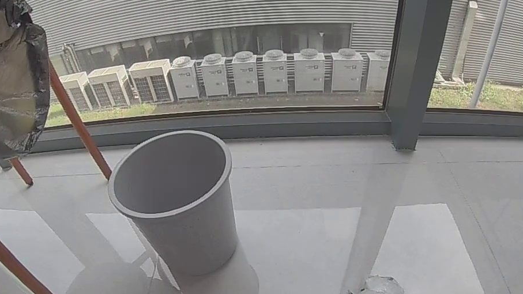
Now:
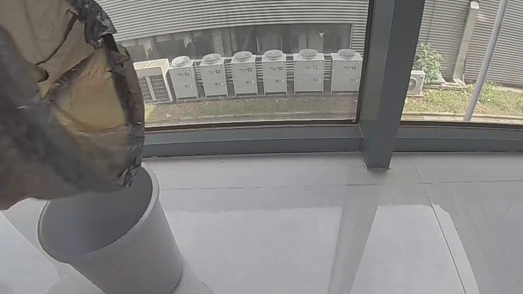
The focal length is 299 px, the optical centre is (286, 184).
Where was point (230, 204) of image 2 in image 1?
[270, 182]
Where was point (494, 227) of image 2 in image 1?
[510, 201]
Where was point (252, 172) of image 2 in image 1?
[287, 154]
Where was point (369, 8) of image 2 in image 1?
[398, 3]
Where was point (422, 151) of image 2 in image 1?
[440, 136]
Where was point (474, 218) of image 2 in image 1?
[492, 193]
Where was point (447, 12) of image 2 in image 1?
[463, 10]
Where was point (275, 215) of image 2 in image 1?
[315, 191]
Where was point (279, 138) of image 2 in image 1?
[311, 122]
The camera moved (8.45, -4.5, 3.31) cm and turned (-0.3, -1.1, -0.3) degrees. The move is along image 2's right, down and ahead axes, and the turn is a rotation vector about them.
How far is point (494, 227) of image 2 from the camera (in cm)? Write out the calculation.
Match in image 1: (510, 201)
Lens distortion: too large to triangulate
Depth ≈ 48.6 cm
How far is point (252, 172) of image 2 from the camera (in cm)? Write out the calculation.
Match in image 1: (287, 154)
Lens distortion: small
With the camera's turn undone = (287, 154) rotated by (0.3, 1.1, 0.3) degrees = (293, 152)
Disparity in x = 293 - 252 = 41 px
Pixels from centre = 293 - 286 = 7 px
Depth = (focal length · move right - pixels from centre · move ahead) / disparity = (299 · 8.45 - 7 · 3.31) / 41 = (2526.55 - 23.17) / 41 = 2503.38 / 41 = 61.1 cm
